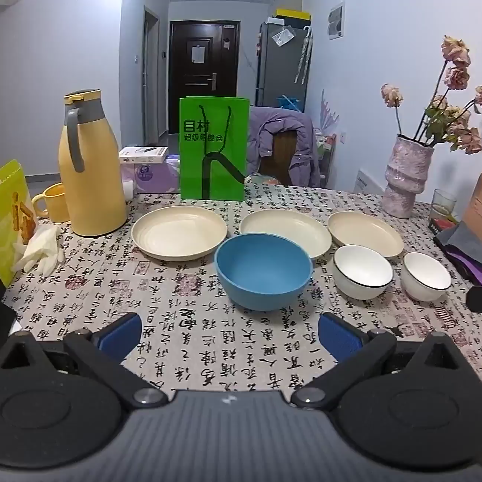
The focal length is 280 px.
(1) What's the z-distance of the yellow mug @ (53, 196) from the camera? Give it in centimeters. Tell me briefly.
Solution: The yellow mug @ (53, 196) lies at roughly 58.3 centimeters from the camera.
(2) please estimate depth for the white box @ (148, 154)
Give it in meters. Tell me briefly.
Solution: The camera is separated from the white box @ (148, 154) by 0.701 meters.
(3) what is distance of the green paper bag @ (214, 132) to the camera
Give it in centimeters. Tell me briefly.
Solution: In camera coordinates, the green paper bag @ (214, 132) has a depth of 65.7 centimeters.
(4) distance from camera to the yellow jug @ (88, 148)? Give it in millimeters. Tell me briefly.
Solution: Looking through the camera, the yellow jug @ (88, 148) is about 477 millimeters away.
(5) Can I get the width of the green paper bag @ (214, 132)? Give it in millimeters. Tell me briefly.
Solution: The physical width of the green paper bag @ (214, 132) comes out to 171 millimeters.
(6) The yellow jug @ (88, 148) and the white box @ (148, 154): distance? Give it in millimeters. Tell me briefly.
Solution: The 3D distance between the yellow jug @ (88, 148) and the white box @ (148, 154) comes to 238 millimeters.
